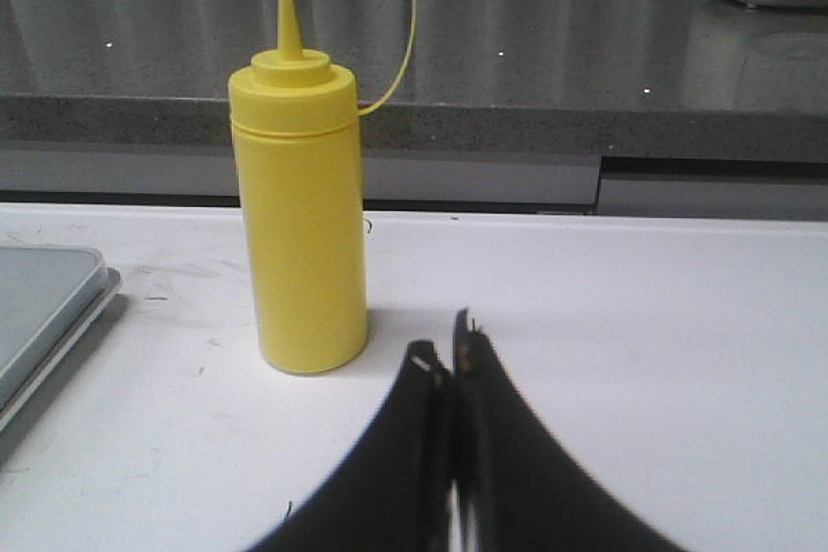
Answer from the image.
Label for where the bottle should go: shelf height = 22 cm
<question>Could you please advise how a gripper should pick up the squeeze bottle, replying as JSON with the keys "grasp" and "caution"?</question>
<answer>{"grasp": "close gently around the middle of the body from the side", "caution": "avoid squeezing hard, as the contents may come out, and keep clear of the thin strap"}</answer>
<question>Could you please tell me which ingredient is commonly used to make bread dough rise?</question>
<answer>Yeast</answer>
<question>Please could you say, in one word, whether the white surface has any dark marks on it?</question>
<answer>Yes</answer>
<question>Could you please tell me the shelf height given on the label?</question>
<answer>22 cm</answer>
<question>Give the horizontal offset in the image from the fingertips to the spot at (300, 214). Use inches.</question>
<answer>left 2.8</answer>
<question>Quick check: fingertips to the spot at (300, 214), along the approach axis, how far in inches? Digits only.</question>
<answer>8.2</answer>
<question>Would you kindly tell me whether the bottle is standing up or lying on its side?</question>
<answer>The bottle is standing upright.</answer>
